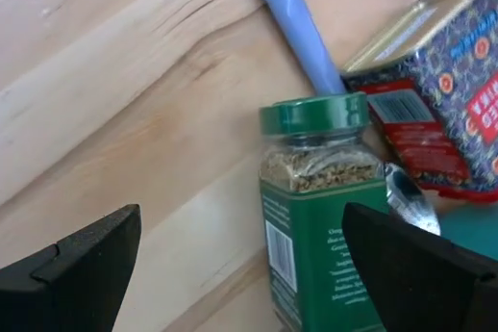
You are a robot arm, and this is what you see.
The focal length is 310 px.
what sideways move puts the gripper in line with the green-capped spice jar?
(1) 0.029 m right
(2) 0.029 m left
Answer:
1
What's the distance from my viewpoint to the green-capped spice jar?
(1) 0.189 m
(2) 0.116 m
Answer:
2
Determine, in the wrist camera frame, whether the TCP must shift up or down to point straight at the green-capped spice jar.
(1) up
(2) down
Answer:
1
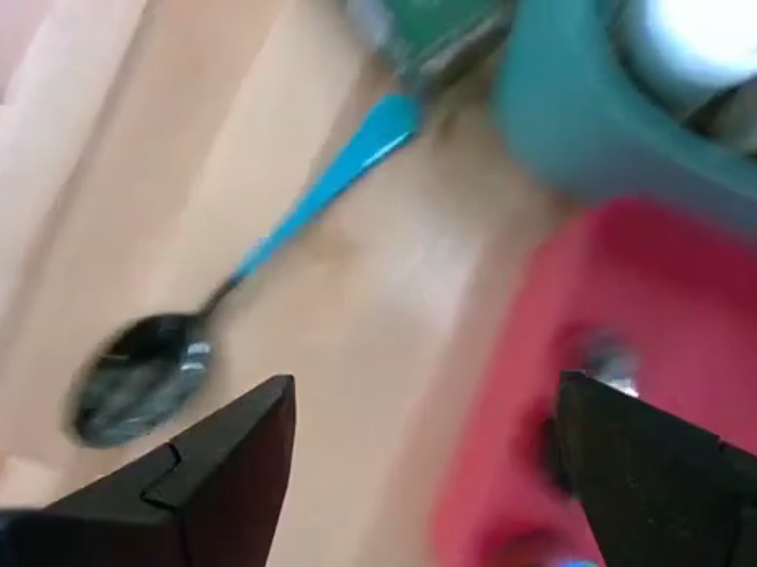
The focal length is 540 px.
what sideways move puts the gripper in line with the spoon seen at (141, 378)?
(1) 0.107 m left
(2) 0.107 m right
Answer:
1
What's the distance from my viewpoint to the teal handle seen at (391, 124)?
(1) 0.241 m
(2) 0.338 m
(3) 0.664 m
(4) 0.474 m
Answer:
1
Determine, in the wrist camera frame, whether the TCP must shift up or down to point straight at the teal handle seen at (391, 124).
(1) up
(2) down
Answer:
1
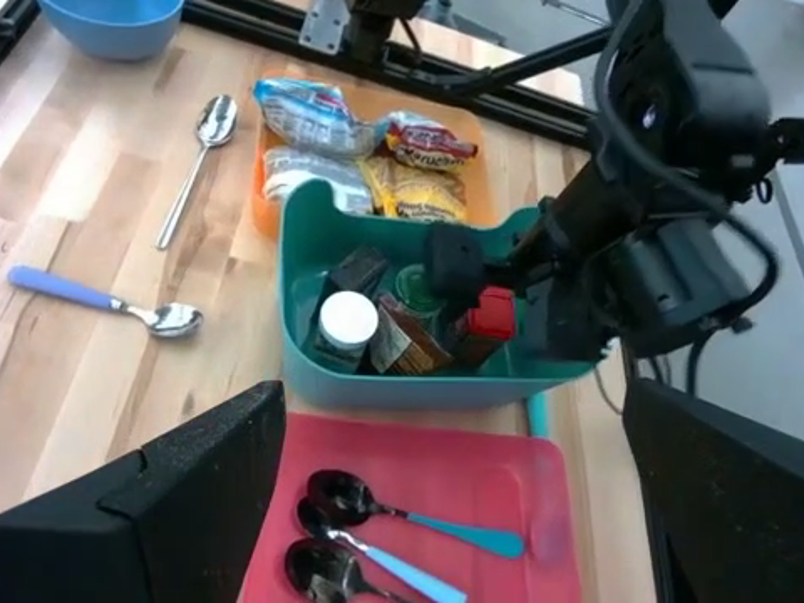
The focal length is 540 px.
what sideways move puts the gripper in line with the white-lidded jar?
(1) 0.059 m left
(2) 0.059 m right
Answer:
1
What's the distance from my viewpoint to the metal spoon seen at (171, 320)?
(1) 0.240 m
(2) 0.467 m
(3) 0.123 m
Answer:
2
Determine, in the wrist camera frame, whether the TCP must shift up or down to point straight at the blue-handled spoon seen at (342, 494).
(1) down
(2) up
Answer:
1
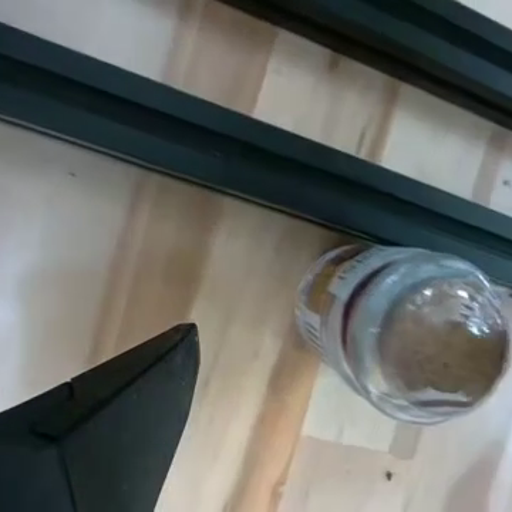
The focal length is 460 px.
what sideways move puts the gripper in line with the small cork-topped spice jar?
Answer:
0.008 m right
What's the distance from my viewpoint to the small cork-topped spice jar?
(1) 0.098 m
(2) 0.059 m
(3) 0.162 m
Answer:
1
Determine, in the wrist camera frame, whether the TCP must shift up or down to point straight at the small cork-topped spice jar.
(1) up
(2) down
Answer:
1
